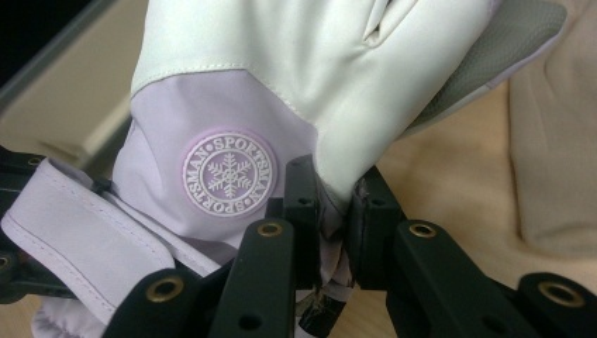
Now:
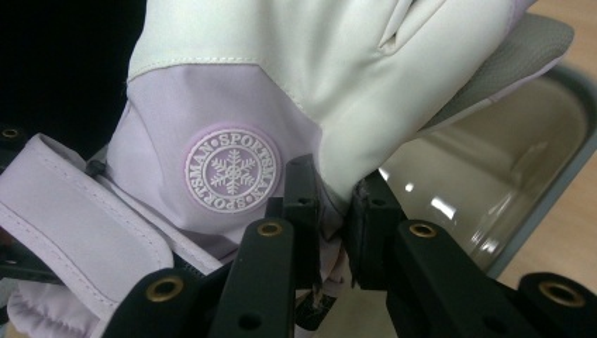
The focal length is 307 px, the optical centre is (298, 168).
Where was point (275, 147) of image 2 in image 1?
moved
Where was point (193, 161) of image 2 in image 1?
moved
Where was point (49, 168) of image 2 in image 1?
moved
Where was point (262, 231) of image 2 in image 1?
on the gripper
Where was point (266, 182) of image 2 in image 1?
moved
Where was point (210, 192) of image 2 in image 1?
moved
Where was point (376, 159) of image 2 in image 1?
moved
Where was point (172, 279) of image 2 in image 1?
on the gripper
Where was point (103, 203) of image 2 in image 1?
moved
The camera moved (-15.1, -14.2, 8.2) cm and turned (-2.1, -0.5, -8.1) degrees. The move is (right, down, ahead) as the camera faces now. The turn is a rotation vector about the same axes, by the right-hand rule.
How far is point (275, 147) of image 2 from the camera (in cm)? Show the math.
Match in image 1: it moved, so can't triangulate
Depth ≈ 8.8 cm
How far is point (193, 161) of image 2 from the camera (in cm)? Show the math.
Match in image 1: it moved, so can't triangulate
Depth ≈ 8.4 cm
